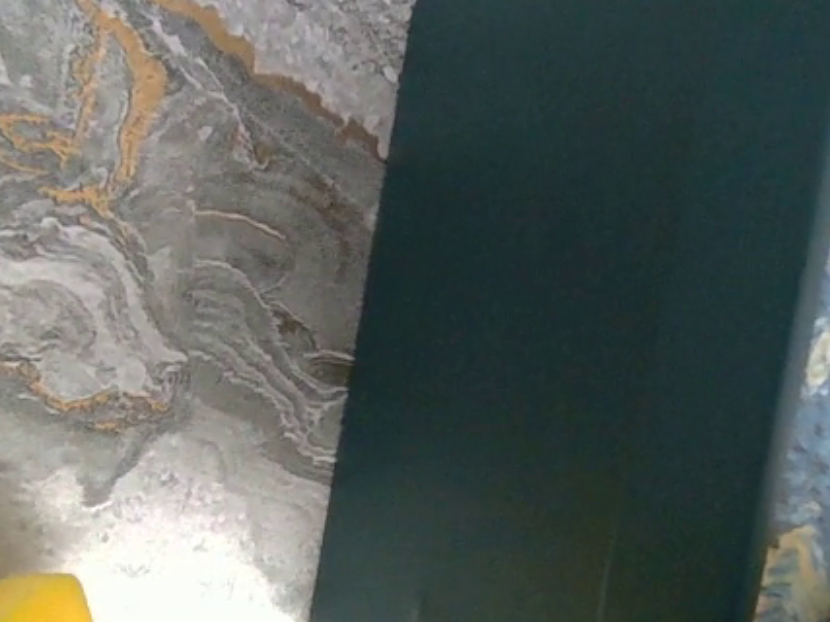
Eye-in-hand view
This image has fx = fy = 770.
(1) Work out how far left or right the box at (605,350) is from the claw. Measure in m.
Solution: 0.015 right
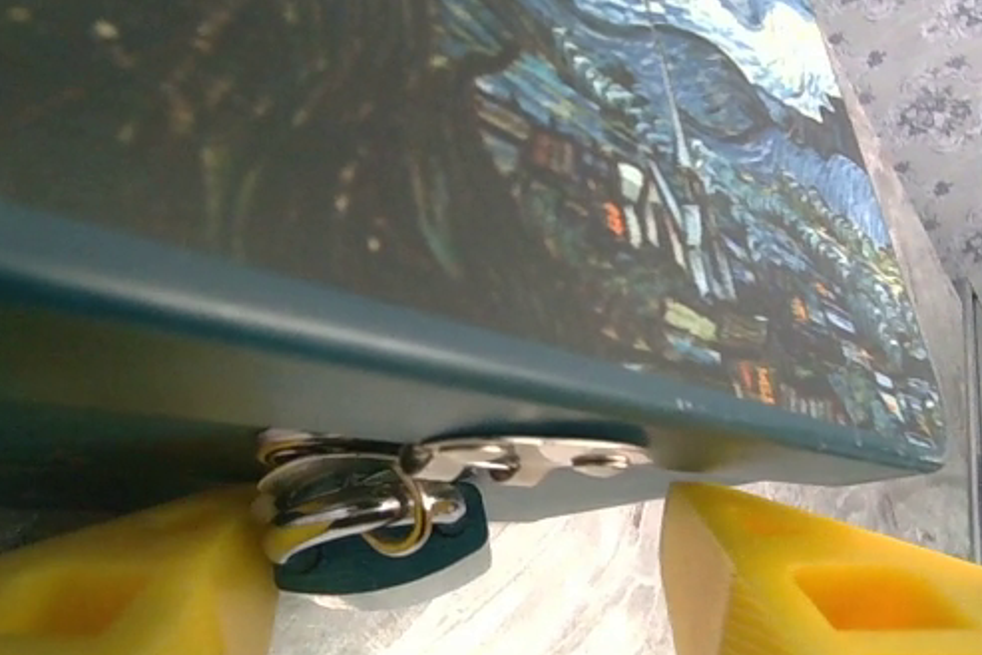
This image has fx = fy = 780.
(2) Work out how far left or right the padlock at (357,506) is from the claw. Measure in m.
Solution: 0.011 left
